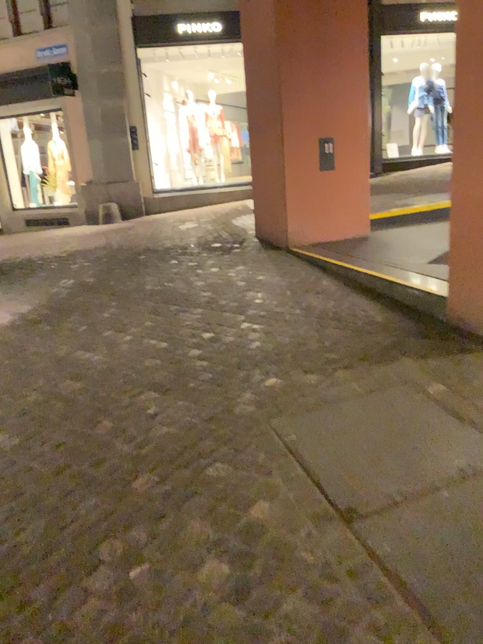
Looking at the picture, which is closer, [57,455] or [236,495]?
[236,495]

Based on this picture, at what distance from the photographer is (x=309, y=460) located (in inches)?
84.2

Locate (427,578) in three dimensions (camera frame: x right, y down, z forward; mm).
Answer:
(537, 756, 1537)

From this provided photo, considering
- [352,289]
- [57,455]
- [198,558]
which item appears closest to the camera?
[198,558]

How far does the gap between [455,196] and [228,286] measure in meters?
2.03

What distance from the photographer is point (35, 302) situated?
4879 millimetres

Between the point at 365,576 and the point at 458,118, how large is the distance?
2.33 metres

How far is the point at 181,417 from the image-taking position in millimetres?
2607

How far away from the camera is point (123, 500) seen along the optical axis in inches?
81.7

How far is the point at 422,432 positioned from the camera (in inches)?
86.8

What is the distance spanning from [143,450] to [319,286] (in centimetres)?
224

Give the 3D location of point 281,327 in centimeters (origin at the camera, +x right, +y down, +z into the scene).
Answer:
(27, 8, 349)

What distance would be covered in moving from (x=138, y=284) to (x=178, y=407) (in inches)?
96.7

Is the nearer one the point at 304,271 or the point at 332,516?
the point at 332,516

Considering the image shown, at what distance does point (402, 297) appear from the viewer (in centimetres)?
362

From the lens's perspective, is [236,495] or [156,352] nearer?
[236,495]

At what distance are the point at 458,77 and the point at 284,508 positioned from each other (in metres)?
2.31

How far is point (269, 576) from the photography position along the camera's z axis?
163 cm

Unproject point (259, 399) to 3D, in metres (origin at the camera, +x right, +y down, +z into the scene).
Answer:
(0.09, 0.42, 2.65)

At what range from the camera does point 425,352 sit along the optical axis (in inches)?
114

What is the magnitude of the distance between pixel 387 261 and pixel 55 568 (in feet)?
11.2

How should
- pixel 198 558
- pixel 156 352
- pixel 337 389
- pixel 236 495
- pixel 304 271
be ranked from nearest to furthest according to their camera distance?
pixel 198 558 < pixel 236 495 < pixel 337 389 < pixel 156 352 < pixel 304 271

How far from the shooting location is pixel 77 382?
10.4 feet
